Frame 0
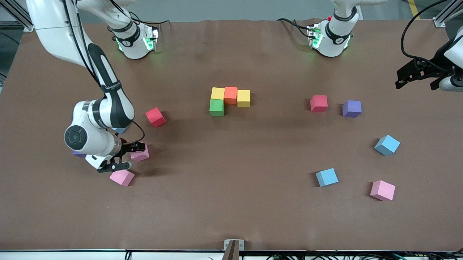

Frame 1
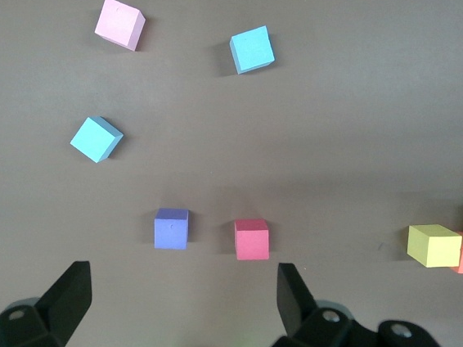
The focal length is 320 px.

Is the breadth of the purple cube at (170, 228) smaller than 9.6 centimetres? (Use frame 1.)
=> Yep
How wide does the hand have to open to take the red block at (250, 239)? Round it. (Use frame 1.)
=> Around 6 centimetres
